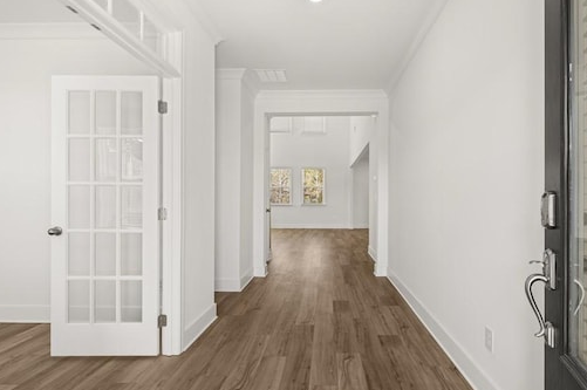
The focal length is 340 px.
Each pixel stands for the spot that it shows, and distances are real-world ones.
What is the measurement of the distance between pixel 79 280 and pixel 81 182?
2.36 ft

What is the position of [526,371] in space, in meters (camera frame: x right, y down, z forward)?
(1.05, 0.80, 1.46)

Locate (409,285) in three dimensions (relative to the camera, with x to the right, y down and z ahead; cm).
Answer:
(126, 97, 360)

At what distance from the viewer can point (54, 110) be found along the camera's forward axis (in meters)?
2.68

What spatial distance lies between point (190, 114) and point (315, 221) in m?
9.53

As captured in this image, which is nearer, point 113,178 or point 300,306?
point 113,178

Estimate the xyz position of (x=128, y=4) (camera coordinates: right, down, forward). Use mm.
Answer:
(-1094, -1280, 2432)

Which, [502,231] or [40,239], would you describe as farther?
[40,239]

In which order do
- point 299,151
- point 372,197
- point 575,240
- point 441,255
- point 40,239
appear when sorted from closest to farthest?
point 575,240
point 441,255
point 40,239
point 372,197
point 299,151

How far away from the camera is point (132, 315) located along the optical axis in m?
2.65

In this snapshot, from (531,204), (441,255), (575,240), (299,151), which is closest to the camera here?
(575,240)

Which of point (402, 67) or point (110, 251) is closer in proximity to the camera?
point (110, 251)

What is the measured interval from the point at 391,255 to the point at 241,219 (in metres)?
2.07

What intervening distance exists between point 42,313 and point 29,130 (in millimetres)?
1703

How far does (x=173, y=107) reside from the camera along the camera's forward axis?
2.67 meters

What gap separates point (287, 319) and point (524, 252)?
2297 millimetres

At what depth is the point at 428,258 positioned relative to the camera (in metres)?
2.93

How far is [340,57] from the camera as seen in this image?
12.5 ft

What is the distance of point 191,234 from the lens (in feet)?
9.40

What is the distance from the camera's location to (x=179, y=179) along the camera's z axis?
8.75 ft

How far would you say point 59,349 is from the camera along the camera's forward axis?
2.64m

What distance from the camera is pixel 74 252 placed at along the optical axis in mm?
2684

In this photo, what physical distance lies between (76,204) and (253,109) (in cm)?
292
